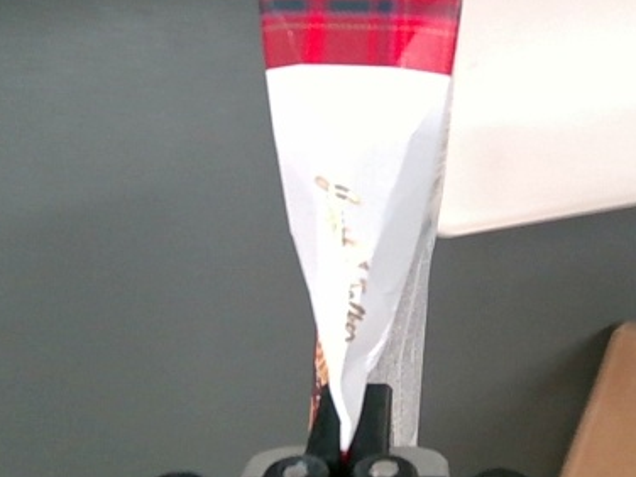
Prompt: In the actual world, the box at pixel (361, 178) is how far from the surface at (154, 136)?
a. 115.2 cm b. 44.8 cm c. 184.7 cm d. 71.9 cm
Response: b. 44.8 cm

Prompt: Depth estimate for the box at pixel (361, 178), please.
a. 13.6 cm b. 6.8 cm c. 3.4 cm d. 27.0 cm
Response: a. 13.6 cm

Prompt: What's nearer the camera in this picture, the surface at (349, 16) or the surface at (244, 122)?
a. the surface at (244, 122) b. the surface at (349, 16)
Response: b. the surface at (349, 16)

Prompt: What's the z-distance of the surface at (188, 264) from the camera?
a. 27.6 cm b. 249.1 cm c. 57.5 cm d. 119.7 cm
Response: c. 57.5 cm

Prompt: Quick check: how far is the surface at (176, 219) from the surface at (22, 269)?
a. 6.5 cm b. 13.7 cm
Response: b. 13.7 cm

